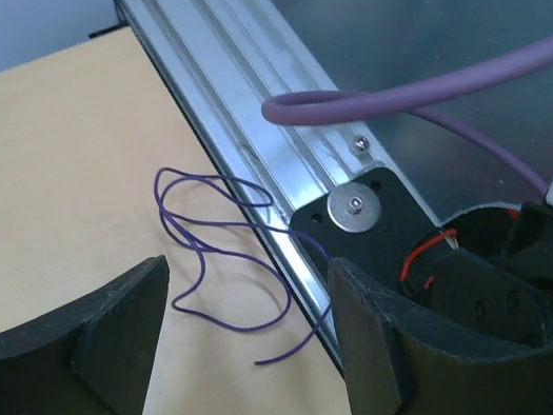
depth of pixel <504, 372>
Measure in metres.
0.044 metres
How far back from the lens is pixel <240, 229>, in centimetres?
22.2 centimetres
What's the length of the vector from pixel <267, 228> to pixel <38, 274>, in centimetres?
11.7 centimetres
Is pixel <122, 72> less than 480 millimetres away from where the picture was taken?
yes
